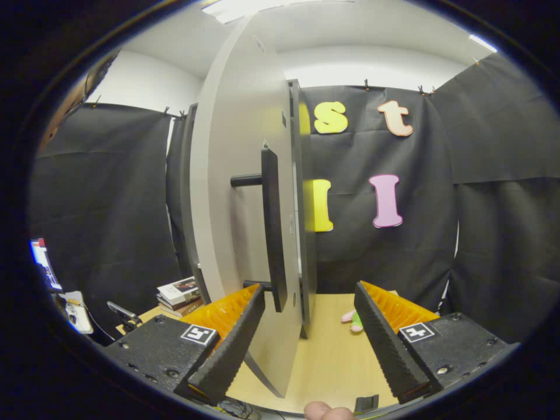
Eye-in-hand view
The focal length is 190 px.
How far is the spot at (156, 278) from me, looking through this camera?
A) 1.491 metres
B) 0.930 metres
B
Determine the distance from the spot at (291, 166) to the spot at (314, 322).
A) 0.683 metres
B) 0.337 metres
A
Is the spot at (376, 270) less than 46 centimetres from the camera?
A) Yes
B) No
B
